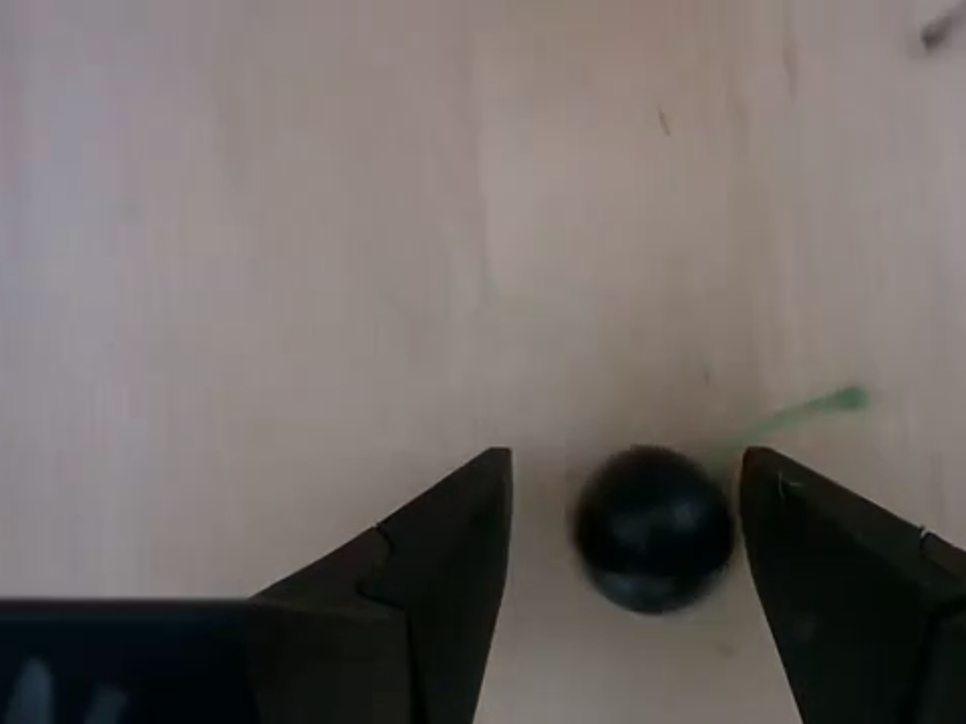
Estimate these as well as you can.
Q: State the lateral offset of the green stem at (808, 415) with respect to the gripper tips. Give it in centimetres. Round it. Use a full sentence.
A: With respect to the gripper tips, the lateral displacement of the green stem at (808, 415) is 3 cm right.
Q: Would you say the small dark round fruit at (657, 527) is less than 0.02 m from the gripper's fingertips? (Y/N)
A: Y.
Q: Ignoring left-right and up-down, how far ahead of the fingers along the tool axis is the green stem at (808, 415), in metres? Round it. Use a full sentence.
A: The along-axis distance from the fingertips to the green stem at (808, 415) works out to 0.01 m.
